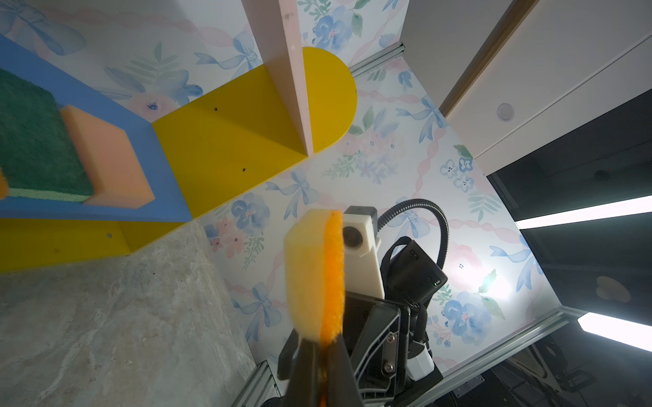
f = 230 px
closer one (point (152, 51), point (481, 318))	point (152, 51)
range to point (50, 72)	27.8cm
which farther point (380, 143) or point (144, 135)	point (380, 143)
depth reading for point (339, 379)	6.5cm
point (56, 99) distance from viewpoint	26.4cm
